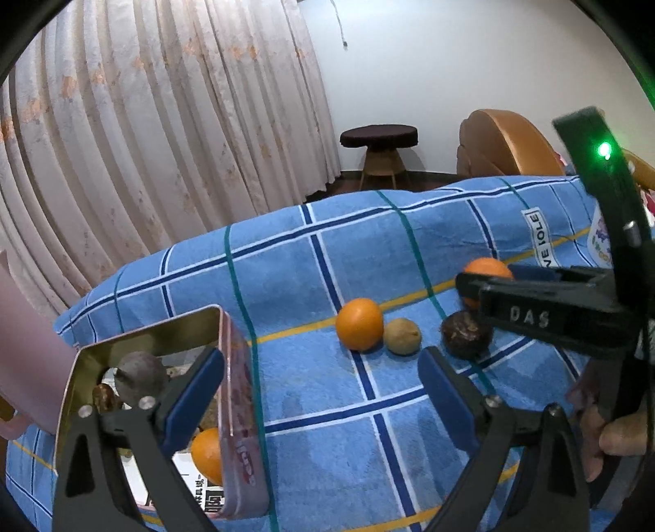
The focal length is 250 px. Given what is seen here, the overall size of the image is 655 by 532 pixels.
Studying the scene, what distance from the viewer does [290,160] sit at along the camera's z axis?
1591 millimetres

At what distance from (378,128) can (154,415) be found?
7.028 ft

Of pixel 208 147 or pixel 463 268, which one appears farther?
pixel 208 147

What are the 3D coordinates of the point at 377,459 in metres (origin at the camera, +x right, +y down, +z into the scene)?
(0.034, 0.105, 0.117)

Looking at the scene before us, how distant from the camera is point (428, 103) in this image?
163.6 cm

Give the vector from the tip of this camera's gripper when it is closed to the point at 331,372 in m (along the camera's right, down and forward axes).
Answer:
(0.008, 0.031, 0.039)

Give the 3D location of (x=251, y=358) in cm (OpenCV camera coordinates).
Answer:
(-5.7, 6.5, 19.5)

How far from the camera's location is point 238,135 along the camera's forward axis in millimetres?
1097

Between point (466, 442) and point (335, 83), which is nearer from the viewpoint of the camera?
point (466, 442)

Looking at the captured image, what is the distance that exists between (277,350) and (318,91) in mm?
2251

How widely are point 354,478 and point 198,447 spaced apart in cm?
9.2

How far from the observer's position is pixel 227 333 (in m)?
0.165

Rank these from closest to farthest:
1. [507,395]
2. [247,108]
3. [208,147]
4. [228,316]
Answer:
[507,395]
[228,316]
[208,147]
[247,108]

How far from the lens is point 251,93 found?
113.4 centimetres

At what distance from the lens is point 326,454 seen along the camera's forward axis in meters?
0.126

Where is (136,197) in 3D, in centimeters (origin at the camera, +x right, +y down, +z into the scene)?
(-71.0, -31.8, 74.1)

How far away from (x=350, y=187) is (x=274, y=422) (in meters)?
2.190

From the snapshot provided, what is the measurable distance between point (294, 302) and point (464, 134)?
1.875m

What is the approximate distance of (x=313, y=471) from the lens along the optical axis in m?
0.118

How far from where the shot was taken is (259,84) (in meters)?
1.170

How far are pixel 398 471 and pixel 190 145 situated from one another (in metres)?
1.245

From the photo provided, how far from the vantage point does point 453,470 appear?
0.098 m

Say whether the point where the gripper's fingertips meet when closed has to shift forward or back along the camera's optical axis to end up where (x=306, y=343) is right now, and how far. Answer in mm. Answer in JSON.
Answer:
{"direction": "forward", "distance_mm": 63}

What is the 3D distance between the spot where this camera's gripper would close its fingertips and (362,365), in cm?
5.5

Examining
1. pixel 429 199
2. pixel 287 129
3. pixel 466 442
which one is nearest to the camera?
pixel 466 442

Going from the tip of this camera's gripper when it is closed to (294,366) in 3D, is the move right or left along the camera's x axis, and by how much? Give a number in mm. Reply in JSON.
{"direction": "left", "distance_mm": 19}

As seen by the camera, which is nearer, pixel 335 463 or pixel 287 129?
pixel 335 463
